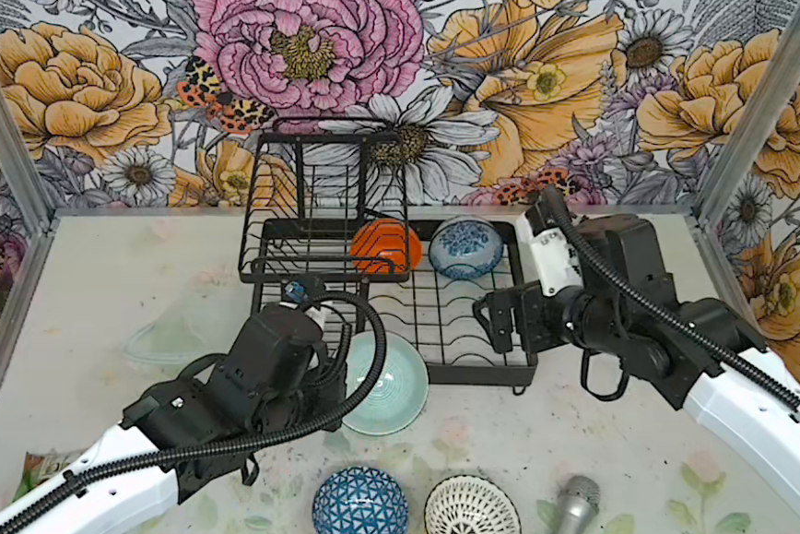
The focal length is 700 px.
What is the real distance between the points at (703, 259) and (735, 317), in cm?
72.4
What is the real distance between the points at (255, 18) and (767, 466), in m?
0.834
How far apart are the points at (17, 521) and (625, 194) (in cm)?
112.3
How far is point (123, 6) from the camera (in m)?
0.987
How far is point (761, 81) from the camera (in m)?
1.080
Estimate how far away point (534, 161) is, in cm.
120.5
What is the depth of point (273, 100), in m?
1.108
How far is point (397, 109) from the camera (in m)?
1.114
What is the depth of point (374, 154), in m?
1.187
